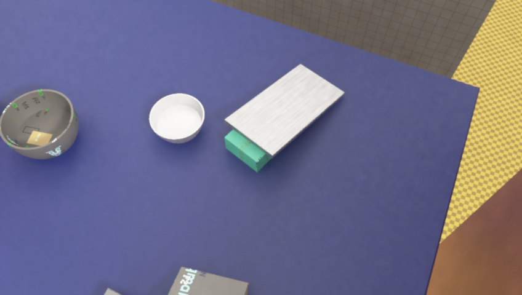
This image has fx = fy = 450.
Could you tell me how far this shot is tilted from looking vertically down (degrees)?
30°
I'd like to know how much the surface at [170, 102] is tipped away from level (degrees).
72°
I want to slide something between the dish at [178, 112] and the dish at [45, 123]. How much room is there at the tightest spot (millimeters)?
73 millimetres
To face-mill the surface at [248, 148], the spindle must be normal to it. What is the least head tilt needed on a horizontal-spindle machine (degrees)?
90°
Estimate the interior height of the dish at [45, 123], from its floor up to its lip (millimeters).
26 millimetres
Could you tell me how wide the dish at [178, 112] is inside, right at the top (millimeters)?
54 millimetres
